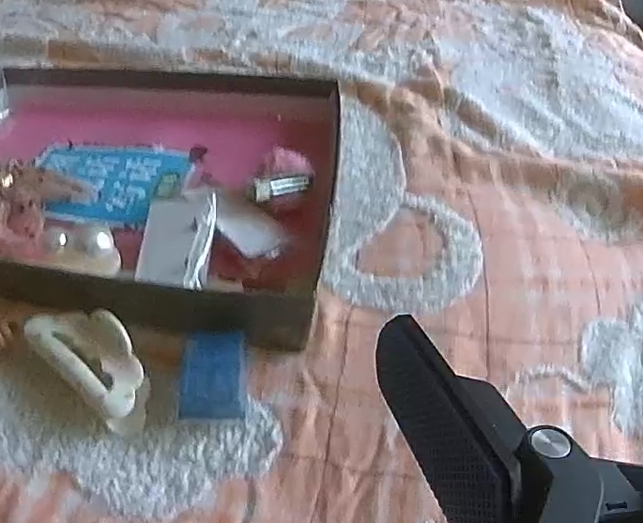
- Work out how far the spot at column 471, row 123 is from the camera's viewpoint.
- Close to 45.8 cm.
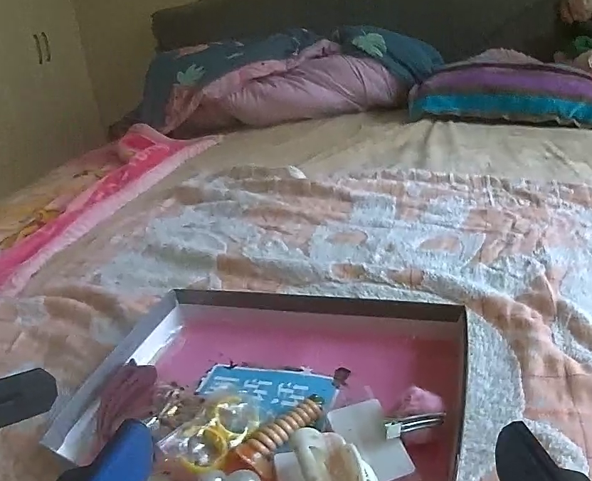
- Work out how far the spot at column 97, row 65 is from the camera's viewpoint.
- Close to 264.5 cm.
